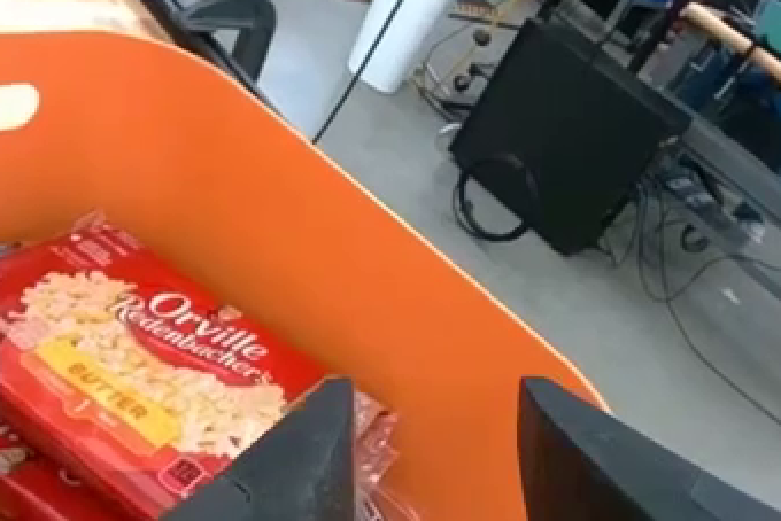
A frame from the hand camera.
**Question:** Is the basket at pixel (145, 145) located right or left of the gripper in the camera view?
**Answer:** Left

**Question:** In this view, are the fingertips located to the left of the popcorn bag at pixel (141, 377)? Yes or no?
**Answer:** No

